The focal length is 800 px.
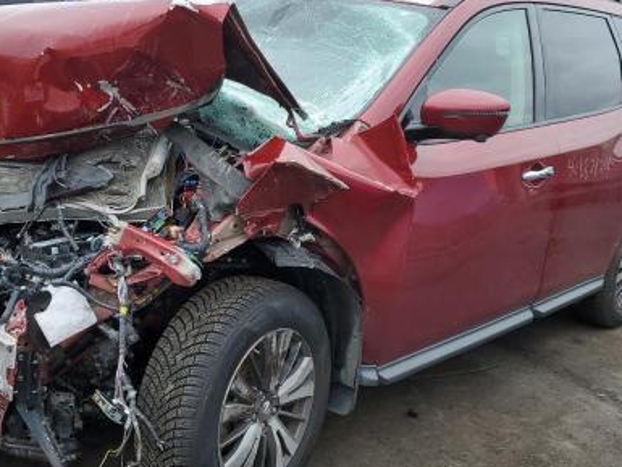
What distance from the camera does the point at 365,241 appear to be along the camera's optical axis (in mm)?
2969

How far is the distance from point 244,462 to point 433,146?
141cm

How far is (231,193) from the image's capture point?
2.69 m

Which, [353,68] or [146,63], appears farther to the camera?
[353,68]

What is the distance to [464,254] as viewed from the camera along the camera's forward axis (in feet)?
11.0

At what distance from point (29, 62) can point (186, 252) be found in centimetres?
86

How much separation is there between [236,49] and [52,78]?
652 millimetres

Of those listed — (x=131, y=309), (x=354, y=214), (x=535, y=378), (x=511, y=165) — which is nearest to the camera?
(x=131, y=309)

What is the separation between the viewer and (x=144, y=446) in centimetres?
252

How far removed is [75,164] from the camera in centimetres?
283

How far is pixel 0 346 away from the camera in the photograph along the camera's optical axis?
7.26 ft

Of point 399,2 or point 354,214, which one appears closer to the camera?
point 354,214

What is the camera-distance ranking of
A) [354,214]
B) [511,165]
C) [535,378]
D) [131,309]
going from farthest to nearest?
1. [535,378]
2. [511,165]
3. [354,214]
4. [131,309]

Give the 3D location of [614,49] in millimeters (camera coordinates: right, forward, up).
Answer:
(1694, 4619, 1028)

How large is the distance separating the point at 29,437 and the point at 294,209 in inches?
44.9

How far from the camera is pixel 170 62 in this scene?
2758 millimetres

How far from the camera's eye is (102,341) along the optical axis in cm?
258

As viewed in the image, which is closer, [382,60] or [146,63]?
[146,63]

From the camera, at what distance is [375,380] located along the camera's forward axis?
124 inches

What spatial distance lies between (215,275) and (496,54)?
66.9 inches

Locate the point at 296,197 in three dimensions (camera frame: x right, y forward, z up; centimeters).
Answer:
(-5, 269, 12)

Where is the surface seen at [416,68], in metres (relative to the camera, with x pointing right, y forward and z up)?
(0.41, 3.22, 0.65)

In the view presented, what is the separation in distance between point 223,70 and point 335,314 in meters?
1.01
